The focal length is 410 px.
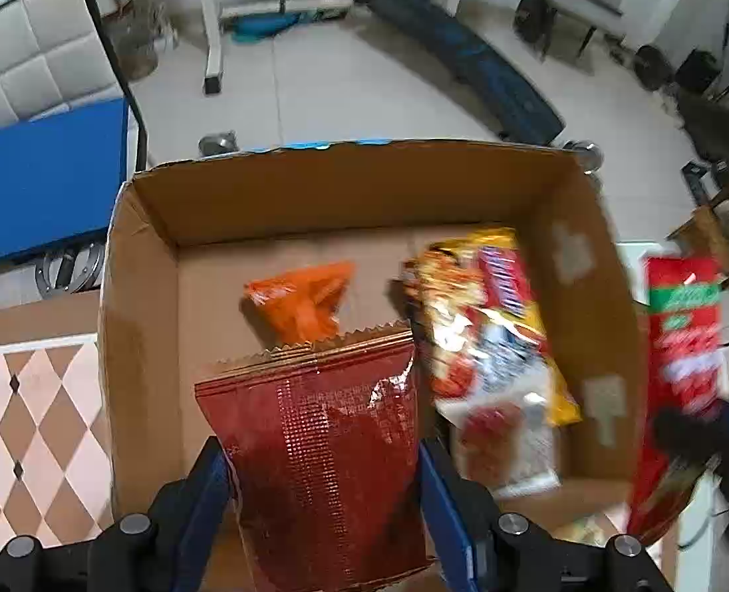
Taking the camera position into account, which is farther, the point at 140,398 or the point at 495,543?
the point at 140,398

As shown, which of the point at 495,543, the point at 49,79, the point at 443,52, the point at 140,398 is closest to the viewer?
the point at 495,543

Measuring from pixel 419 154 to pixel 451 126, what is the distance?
1284mm

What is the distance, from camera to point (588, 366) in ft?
0.958

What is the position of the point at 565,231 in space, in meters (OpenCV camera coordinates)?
(0.169, -0.057, 0.313)

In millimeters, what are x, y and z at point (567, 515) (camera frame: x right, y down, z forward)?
(126, 126, 198)

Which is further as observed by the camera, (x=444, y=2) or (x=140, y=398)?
(x=444, y=2)

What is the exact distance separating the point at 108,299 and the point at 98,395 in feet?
0.444

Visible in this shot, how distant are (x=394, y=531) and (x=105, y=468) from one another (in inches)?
11.17

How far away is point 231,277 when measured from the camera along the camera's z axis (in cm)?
32.4

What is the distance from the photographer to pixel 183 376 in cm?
29.1

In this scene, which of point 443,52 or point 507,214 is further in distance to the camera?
point 443,52

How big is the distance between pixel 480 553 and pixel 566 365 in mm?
297

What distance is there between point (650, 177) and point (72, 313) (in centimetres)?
207.7

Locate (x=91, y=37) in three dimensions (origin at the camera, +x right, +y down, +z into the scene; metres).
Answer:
(-0.494, -0.517, 0.535)

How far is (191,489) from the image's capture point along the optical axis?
80 millimetres

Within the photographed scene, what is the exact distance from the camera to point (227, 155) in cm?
23.7

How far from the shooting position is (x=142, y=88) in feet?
4.455

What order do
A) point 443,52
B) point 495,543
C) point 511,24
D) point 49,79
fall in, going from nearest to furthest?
point 495,543 < point 49,79 < point 443,52 < point 511,24

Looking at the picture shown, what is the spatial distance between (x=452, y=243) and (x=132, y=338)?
0.812 ft

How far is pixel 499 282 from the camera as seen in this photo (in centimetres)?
30.5

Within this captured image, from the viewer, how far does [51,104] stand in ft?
1.998

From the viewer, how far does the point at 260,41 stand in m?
1.500
